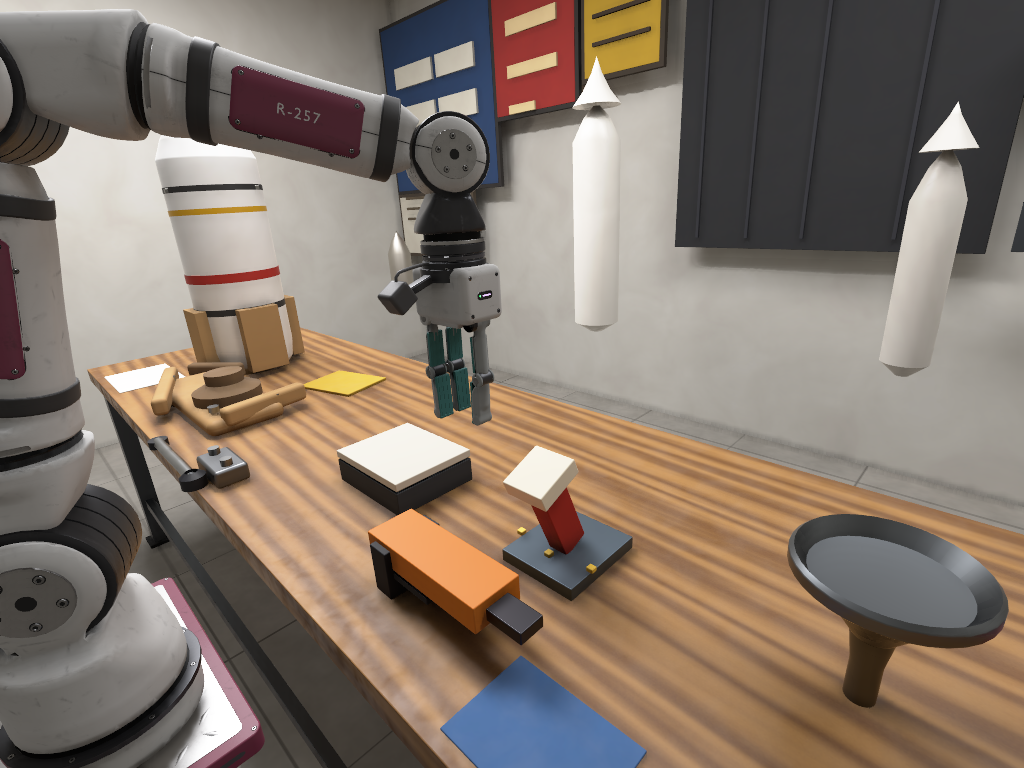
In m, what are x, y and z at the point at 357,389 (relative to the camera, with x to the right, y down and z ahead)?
(-0.483, 0.017, 1.624)

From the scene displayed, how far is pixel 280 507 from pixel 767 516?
35.68 inches

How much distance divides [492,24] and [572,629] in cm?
362.5

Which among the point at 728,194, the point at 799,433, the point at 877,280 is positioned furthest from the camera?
the point at 799,433

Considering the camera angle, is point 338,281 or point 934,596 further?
point 338,281

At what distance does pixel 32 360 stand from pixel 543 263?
3.433 meters

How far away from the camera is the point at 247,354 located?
1.805 metres

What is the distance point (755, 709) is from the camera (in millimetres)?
574

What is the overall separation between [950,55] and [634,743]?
2.527m

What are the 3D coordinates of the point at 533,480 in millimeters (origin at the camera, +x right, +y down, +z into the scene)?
(30, 135, 726)

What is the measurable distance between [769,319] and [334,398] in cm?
222.9

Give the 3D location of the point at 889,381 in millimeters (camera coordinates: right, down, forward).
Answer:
(1753, -12, 2415)

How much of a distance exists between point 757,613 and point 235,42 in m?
4.254

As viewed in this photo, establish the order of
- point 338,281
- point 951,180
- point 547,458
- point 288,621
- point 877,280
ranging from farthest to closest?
point 338,281 → point 877,280 → point 288,621 → point 951,180 → point 547,458

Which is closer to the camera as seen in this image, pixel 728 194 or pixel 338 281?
pixel 728 194

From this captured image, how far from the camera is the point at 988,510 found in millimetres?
2190

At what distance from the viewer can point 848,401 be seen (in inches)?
100.73

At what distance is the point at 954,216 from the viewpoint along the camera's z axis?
131.2cm

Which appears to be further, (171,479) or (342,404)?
(171,479)

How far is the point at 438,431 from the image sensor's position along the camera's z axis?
1317mm

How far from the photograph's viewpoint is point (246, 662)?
165.7 cm

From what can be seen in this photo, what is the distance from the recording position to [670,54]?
2.694 m

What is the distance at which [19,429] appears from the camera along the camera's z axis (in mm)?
411
